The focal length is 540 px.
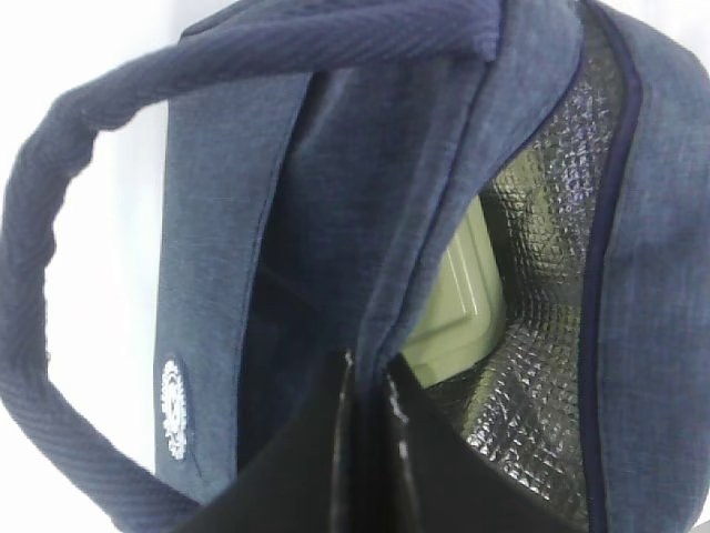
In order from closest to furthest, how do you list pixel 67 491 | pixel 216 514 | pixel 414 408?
pixel 216 514 < pixel 414 408 < pixel 67 491

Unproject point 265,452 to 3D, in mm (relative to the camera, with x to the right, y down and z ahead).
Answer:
(-13, 30, 81)

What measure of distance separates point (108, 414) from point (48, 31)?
7.48 inches

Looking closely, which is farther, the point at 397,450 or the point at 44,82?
the point at 44,82

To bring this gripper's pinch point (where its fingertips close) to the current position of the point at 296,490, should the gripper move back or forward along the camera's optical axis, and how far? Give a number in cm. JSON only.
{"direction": "back", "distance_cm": 5.1}

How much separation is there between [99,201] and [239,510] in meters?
0.246

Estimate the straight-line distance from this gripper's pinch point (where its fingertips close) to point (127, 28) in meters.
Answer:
0.249

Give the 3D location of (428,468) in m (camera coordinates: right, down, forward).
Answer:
(0.010, 0.030, 0.075)

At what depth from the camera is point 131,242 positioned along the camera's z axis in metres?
0.282

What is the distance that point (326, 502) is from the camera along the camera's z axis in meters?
0.069

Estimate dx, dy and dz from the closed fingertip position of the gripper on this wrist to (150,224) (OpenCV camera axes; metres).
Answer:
(-0.110, -0.044, 0.167)

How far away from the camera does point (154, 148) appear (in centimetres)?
28.9

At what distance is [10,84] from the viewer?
0.259 m

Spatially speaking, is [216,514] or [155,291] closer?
[216,514]

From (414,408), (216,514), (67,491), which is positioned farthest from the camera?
(67,491)

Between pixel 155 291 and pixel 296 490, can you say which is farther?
pixel 155 291

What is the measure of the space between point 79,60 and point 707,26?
0.548 metres

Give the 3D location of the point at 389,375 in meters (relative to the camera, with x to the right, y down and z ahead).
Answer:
(0.007, 0.024, 0.104)

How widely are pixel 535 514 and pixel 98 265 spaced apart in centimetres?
26.0

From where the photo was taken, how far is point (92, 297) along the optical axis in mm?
273

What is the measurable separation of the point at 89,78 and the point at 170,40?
47mm

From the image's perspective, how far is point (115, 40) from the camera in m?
0.282

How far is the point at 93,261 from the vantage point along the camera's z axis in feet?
0.899

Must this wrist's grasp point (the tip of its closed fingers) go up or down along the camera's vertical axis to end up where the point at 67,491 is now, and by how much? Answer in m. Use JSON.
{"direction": "down", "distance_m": 0.085}

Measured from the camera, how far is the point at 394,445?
0.289ft

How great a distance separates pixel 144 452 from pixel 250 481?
0.794ft

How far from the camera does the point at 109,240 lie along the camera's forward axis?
278 mm
